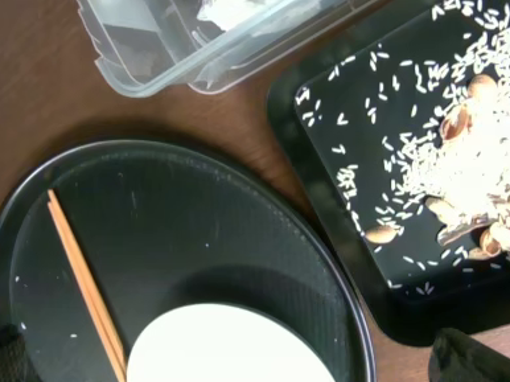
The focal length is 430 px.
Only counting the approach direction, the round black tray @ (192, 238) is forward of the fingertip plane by 221mm.
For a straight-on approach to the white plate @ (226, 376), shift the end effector 0mm right and 211mm down.
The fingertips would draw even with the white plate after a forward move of 185mm.
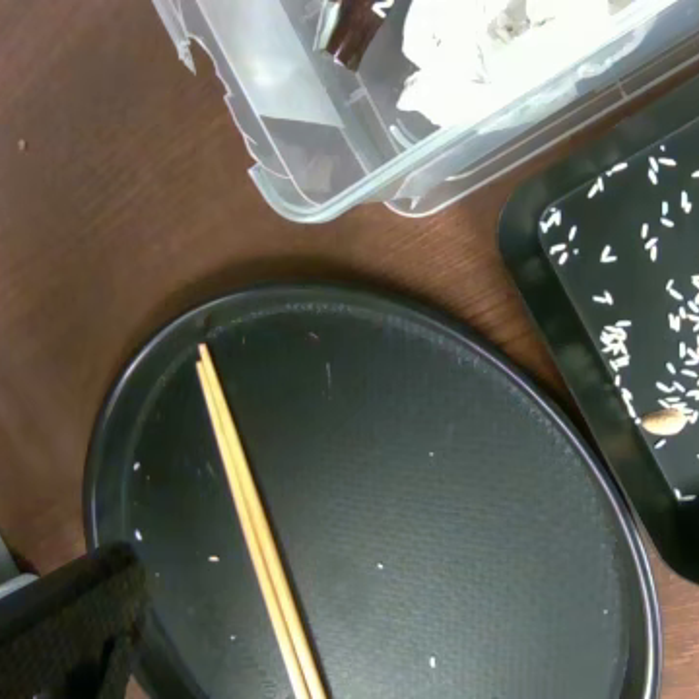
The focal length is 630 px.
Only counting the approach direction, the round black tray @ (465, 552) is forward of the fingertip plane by 191mm.
